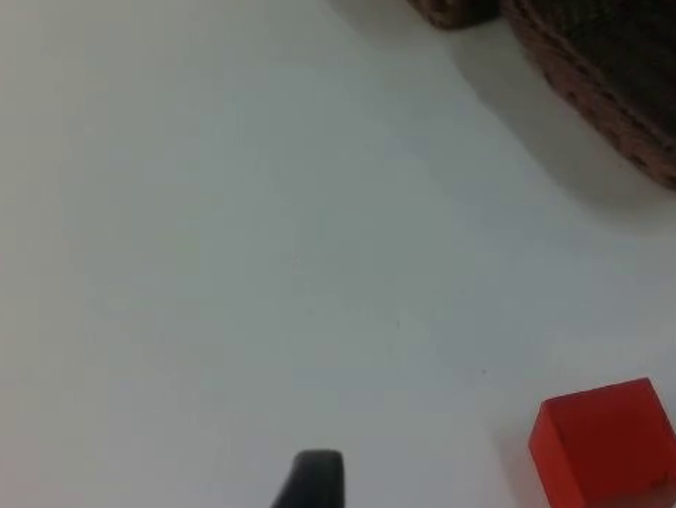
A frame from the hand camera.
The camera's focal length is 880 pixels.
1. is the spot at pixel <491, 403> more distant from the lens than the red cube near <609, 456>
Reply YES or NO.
YES
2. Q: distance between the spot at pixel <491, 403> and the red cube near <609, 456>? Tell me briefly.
~0.081 m
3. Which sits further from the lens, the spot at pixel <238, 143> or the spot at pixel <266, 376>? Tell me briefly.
It would be the spot at pixel <238, 143>.
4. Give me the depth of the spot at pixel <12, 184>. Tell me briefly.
I'd estimate 0.542 m.
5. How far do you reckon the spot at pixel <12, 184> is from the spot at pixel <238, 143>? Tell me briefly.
Roughly 0.139 m in a straight line.
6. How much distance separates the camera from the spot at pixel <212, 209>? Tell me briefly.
The camera is 0.526 m from the spot at pixel <212, 209>.
